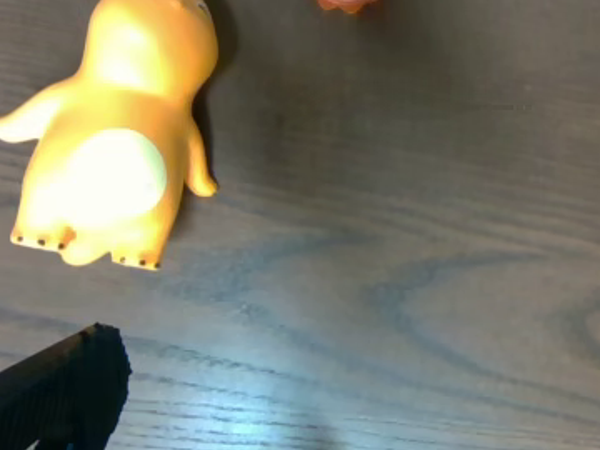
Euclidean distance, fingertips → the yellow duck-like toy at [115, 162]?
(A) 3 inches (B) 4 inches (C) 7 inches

C

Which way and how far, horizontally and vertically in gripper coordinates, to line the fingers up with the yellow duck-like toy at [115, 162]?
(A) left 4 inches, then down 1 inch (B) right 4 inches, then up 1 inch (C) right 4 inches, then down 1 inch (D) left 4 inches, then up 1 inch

A

